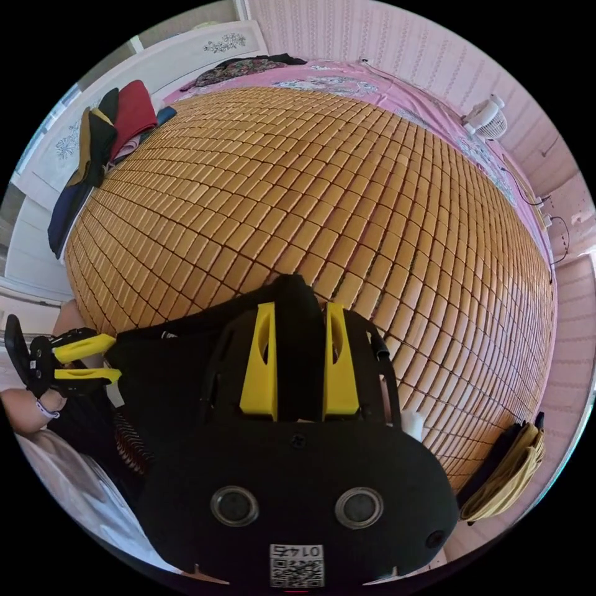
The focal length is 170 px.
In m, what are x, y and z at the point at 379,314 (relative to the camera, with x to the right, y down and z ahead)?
(0.089, 0.011, 0.173)

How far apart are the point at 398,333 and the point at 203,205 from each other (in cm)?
29.6

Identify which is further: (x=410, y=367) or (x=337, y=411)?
(x=410, y=367)

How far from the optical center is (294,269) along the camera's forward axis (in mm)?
182

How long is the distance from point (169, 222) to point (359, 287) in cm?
27.2

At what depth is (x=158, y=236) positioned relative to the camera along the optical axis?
19.6cm

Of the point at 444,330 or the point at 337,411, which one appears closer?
the point at 337,411

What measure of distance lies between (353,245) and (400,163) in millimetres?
217

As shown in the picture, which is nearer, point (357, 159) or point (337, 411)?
point (337, 411)

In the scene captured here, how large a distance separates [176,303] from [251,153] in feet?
0.856

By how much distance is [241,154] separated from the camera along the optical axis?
0.720 feet

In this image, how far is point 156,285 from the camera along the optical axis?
7.27 inches

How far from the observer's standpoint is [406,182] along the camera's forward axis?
0.203 m

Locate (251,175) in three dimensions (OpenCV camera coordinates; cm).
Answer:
(-6.4, -18.6, 20.8)

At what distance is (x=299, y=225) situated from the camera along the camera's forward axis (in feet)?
0.625

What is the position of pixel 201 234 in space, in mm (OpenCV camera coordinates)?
(-120, -87, 192)

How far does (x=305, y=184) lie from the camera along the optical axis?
7.91 inches

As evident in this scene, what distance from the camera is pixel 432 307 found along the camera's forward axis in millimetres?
174

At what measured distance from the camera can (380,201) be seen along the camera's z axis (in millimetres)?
195

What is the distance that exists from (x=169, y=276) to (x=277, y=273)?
0.141 m

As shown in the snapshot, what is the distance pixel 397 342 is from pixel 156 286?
30.0 cm
